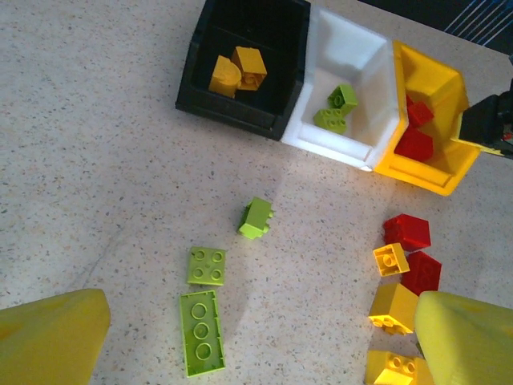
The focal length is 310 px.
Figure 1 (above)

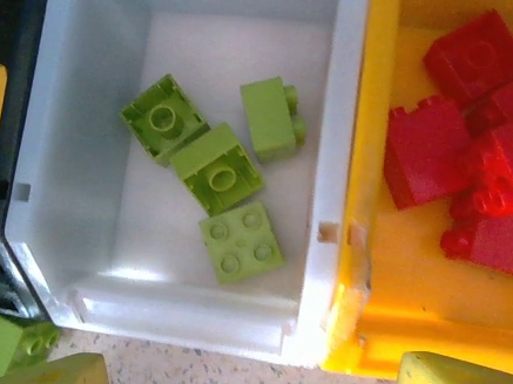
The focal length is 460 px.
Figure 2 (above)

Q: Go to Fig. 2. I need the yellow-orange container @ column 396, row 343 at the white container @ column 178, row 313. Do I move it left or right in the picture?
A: left
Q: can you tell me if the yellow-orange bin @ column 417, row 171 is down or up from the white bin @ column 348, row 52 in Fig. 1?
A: down
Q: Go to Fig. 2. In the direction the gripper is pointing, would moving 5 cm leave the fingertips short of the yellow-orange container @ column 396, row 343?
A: yep
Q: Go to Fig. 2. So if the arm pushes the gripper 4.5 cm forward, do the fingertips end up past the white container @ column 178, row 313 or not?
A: nope
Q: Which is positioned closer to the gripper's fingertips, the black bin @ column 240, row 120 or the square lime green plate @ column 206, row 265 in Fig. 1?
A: the square lime green plate
